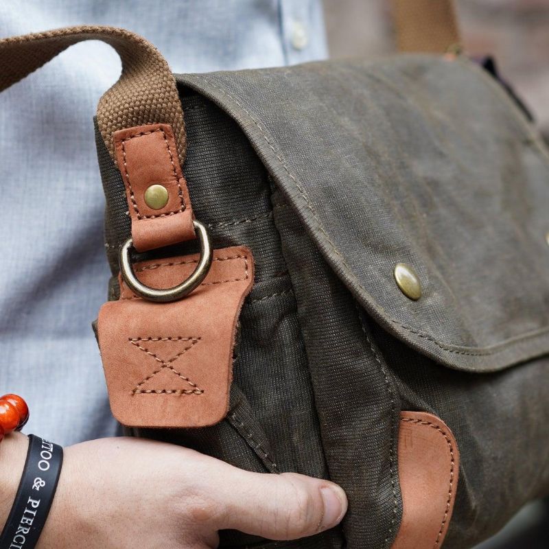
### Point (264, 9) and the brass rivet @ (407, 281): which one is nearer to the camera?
brass rivet @ (407, 281)

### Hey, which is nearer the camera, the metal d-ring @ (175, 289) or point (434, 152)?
metal d-ring @ (175, 289)

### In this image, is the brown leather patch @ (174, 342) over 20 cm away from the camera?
yep

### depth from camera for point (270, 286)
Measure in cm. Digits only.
43.5

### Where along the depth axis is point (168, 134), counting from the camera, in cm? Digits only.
42.1

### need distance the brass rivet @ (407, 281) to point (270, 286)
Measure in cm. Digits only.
6.9

